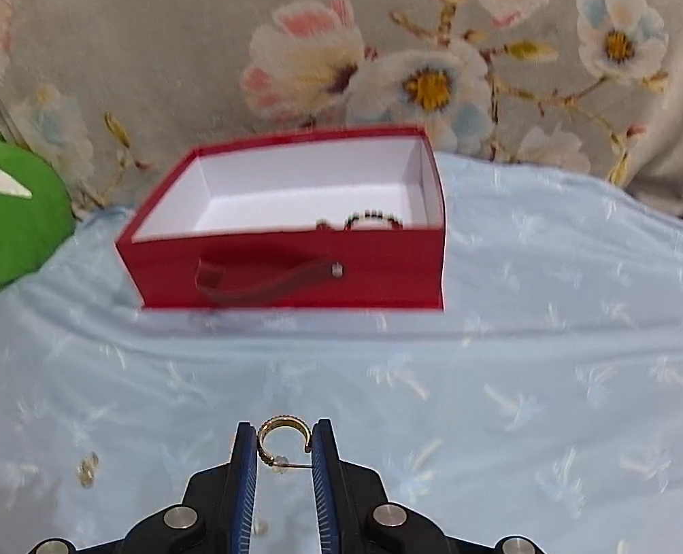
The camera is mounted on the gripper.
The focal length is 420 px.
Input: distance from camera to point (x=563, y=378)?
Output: Looking through the camera, point (x=563, y=378) is about 0.306 meters away.
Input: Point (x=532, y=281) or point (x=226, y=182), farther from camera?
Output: When point (x=532, y=281) and point (x=226, y=182) are compared by camera distance, the farther is point (x=226, y=182).
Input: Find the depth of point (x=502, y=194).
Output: From the viewpoint of this photo, point (x=502, y=194) is 0.539 meters away.
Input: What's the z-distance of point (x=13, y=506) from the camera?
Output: The photo places point (x=13, y=506) at a depth of 0.213 meters.
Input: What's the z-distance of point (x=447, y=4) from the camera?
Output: In this image, the depth of point (x=447, y=4) is roughly 0.451 meters.
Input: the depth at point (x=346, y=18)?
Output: From where the picture was taken, point (x=346, y=18) is about 0.479 meters away.
